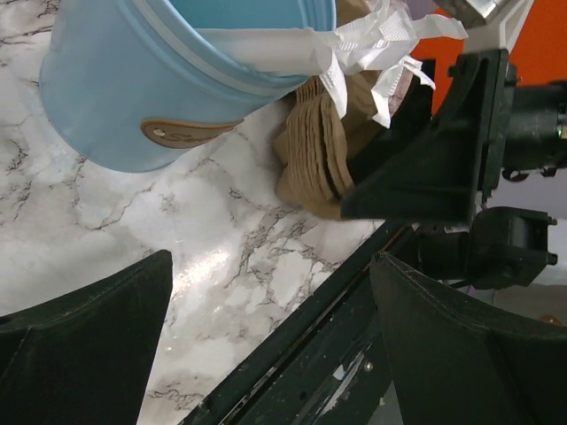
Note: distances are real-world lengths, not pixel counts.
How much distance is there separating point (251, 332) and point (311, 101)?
0.200m

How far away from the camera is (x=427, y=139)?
207mm

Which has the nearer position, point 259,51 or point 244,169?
point 259,51

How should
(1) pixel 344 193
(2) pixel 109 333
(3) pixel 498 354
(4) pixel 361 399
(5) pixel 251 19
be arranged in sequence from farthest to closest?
(4) pixel 361 399 → (1) pixel 344 193 → (5) pixel 251 19 → (2) pixel 109 333 → (3) pixel 498 354

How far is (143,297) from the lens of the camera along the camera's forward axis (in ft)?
0.391

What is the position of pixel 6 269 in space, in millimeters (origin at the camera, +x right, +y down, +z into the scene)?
(-159, 30, 195)

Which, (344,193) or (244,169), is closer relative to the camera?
(344,193)

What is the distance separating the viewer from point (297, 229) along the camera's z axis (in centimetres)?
34.5

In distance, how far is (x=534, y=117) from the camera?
8.60 inches

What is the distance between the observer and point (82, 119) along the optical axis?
0.192m

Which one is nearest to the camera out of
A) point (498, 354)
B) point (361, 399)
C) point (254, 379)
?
point (498, 354)

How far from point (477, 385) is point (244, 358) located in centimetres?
24.6

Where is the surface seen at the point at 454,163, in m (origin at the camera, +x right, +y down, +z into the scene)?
(0.103, -0.033, 0.211)

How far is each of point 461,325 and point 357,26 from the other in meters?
0.098

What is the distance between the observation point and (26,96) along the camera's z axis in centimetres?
21.2

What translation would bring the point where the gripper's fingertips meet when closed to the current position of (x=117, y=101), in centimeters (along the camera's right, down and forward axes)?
(-7.4, -7.4, 1.6)

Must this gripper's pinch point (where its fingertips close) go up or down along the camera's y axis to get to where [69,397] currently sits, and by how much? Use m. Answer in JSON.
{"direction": "down", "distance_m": 0.023}

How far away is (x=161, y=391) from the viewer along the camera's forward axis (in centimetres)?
24.1

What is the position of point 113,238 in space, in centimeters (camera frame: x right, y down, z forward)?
(-11.7, 1.5, 23.4)

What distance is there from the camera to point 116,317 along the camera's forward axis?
0.330 ft

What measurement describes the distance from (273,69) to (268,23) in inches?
3.77

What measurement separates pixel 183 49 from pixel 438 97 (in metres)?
0.424

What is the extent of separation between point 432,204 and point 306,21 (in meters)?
0.134

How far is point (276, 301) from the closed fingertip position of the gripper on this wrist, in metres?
0.178

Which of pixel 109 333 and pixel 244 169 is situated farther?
pixel 244 169

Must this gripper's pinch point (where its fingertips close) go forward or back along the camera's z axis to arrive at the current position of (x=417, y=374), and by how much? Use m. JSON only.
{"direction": "back", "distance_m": 0.050}

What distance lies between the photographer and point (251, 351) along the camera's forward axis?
0.292 metres
